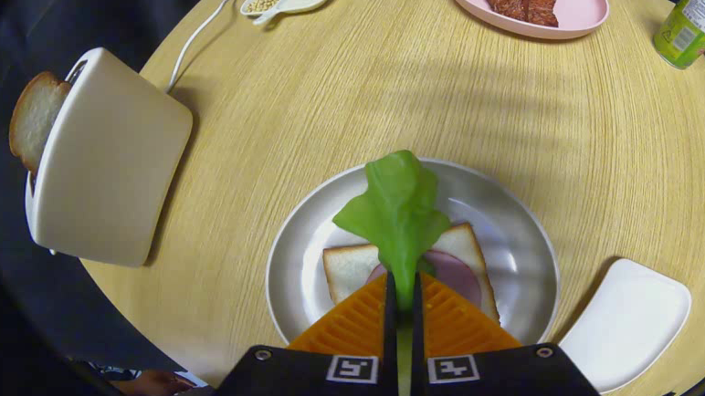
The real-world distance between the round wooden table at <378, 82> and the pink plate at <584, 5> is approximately 283 mm.
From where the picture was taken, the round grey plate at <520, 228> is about 177 mm away.
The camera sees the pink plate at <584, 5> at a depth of 196 mm.
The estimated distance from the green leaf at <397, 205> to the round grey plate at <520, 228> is 93 mm.
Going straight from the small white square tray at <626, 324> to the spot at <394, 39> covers 378 mm.
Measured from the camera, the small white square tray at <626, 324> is 142 mm away.
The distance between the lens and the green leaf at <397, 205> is 154 mm.
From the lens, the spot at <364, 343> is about 94 mm away.
